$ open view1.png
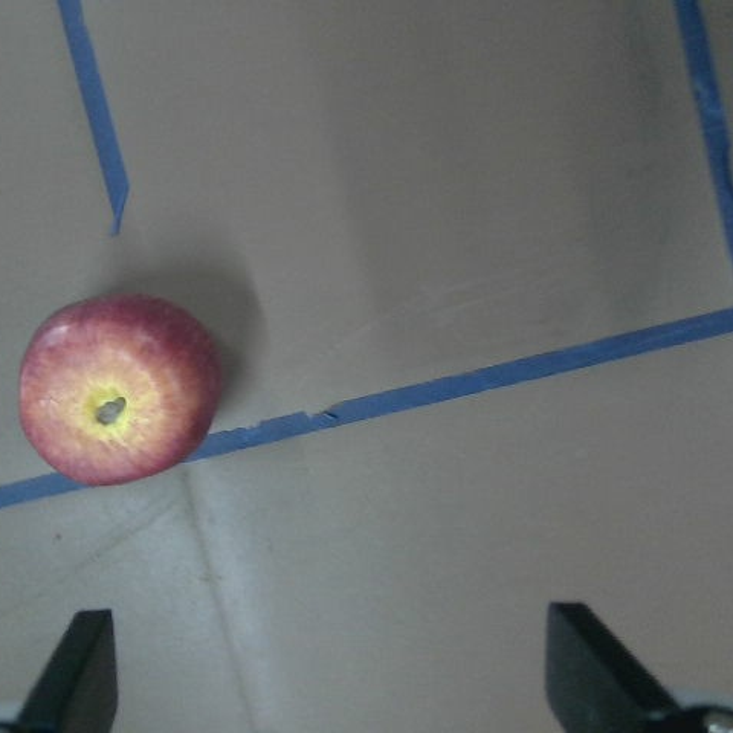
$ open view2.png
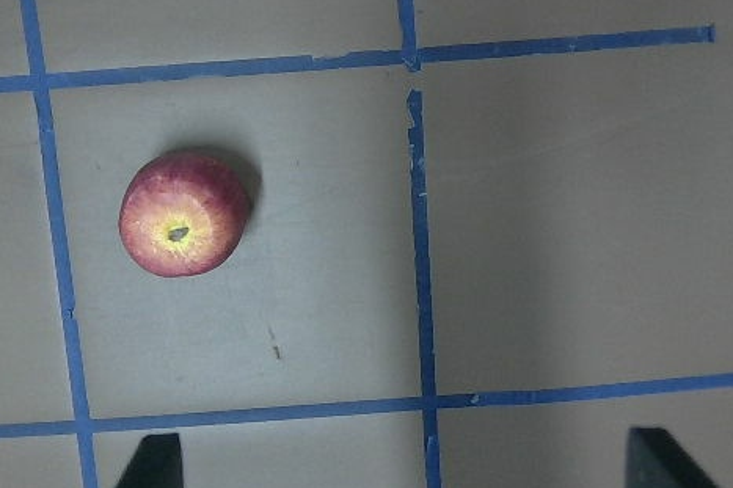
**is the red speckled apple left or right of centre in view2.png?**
left

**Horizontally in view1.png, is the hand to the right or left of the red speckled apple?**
right

